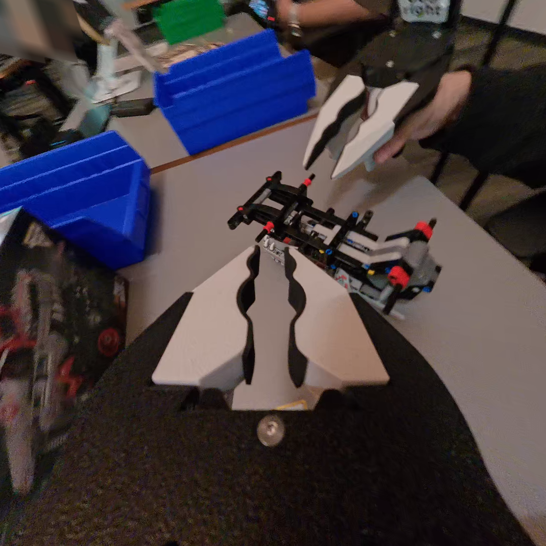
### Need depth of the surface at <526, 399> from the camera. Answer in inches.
The depth of the surface at <526, 399> is 7.1 inches.

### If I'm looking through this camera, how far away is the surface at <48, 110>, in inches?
From where the picture was taken, the surface at <48, 110> is about 121.7 inches away.

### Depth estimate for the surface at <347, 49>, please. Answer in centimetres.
From the lens, the surface at <347, 49> is about 77.2 centimetres away.

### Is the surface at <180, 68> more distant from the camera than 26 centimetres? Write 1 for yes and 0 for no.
1

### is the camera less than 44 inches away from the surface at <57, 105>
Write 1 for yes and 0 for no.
0

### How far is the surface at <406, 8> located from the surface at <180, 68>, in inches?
From the surface at <406, 8> to the surface at <180, 68> it is 19.8 inches.

